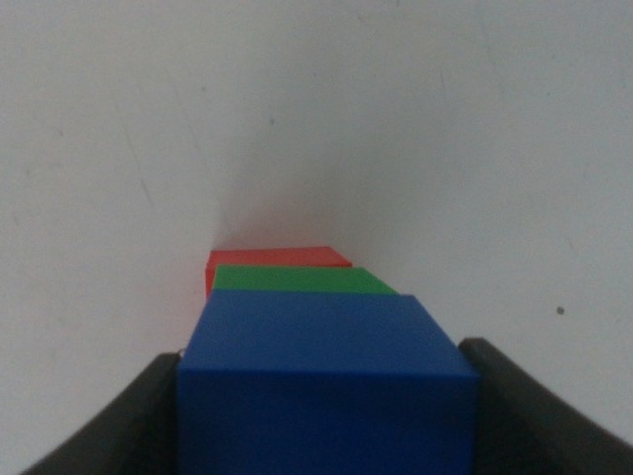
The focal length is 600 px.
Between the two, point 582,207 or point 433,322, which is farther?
point 582,207

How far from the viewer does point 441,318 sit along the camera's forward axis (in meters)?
0.259

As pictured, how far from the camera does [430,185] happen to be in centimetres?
25.2

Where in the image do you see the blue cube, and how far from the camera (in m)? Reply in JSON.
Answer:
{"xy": [323, 383], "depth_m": 0.104}

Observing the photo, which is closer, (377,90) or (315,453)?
(315,453)

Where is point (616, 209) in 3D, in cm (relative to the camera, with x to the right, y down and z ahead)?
(13.1, -1.2, 26.6)

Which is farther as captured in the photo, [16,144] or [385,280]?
[385,280]

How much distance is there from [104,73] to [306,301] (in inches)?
5.32

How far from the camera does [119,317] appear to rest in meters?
0.239

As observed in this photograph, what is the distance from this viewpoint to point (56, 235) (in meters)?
0.231

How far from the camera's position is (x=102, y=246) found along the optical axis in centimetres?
23.4

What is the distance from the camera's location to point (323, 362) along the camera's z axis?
109mm

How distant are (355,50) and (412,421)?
17.2 centimetres

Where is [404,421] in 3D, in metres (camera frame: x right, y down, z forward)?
(0.016, 0.033, 0.107)

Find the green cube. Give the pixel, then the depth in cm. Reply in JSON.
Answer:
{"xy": [296, 279], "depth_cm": 18.3}

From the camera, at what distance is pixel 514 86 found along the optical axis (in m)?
0.253

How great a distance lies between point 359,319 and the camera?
137 millimetres

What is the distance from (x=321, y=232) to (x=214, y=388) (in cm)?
14.8

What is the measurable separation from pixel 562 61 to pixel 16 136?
22.2 cm
